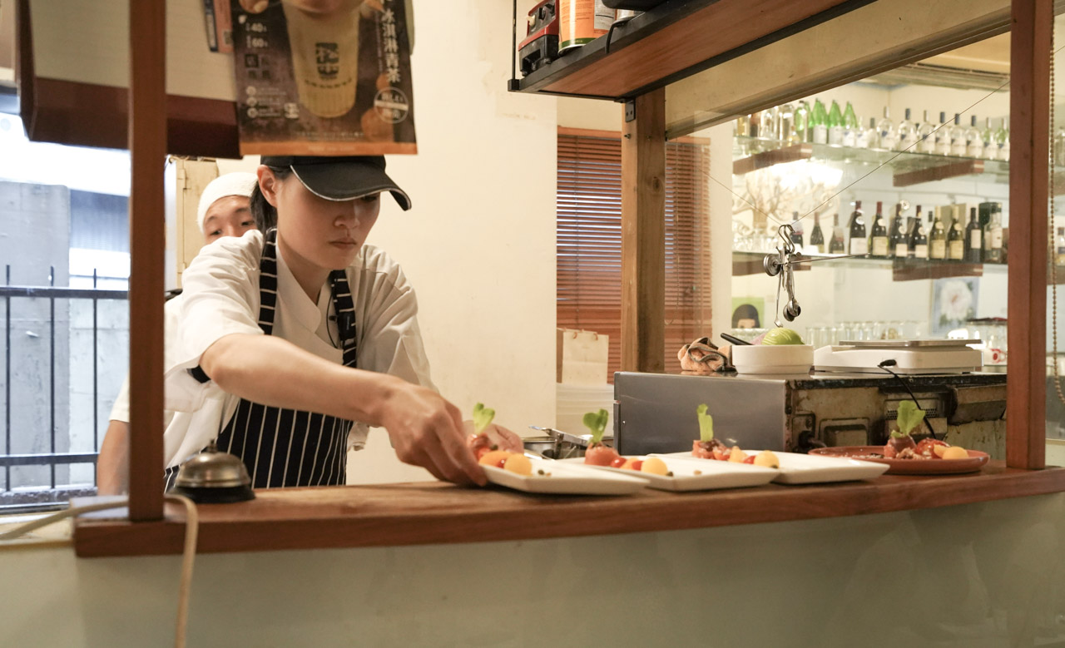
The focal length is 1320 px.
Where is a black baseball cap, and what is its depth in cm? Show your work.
Pixel: (341, 175)
Edges: (261, 160), (409, 196)
Size in the image = sqrt((409 - 261)^2 + (196 - 160)^2) = 152 px
Actual size: about 23.6 cm
Distance = focal length * actual size / size in the image = 1320 * 23.6 / 152 = 204.9 cm
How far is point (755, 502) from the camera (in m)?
1.76
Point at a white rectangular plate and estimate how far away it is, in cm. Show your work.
Pixel: (812, 468)
Edges: (665, 456), (886, 471)
Size in the image = sqrt((886 - 665)^2 + (471 - 456)^2) = 222 px
Actual size: about 31.3 cm
Distance = focal length * actual size / size in the image = 1320 * 31.3 / 222 = 186.1 cm
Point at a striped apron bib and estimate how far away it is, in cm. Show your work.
Pixel: (289, 429)
Edges: (274, 231), (279, 487)
Size in the image = sqrt((279 - 274)^2 + (487 - 231)^2) = 256 px
Actual size: about 46.2 cm
Distance = focal length * actual size / size in the image = 1320 * 46.2 / 256 = 238.2 cm
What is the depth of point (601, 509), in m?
1.68
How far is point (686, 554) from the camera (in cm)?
183.9
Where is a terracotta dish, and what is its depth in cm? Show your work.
Pixel: (909, 463)
Edges: (809, 452), (982, 465)
Size in the image = sqrt((982 - 809)^2 + (465 - 452)^2) = 173 px
Actual size: about 25.8 cm
Distance = focal length * actual size / size in the image = 1320 * 25.8 / 173 = 196.9 cm
